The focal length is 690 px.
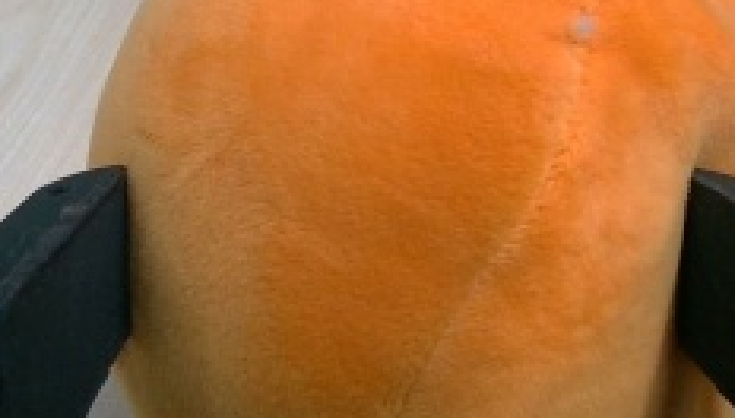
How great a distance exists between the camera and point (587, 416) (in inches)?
2.93

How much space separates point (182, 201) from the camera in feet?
0.264

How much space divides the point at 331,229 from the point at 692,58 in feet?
0.164

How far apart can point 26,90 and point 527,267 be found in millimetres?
174

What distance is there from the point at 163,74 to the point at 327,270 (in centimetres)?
3.3

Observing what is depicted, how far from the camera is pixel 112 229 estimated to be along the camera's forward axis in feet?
0.278

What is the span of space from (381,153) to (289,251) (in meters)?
0.014

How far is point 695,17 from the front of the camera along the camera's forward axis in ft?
0.282

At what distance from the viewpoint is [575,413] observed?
0.073 m

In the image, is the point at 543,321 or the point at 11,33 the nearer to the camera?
the point at 543,321

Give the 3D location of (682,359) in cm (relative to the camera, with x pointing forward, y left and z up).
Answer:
(8.8, -3.9, -1.8)

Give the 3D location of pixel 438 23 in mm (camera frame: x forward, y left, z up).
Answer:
(76, -8, 21)

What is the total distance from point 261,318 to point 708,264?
5.2 centimetres

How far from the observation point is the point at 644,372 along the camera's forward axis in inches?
3.13

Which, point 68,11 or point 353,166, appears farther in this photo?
point 68,11

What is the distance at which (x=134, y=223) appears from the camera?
87 mm

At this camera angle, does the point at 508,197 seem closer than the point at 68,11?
Yes

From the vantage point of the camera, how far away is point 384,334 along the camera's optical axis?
7.1cm

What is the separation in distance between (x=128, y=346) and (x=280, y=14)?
0.157ft

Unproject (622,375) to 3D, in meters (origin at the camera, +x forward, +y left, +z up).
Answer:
(0.077, -0.027, -0.018)

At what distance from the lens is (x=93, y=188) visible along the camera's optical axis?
3.25 inches
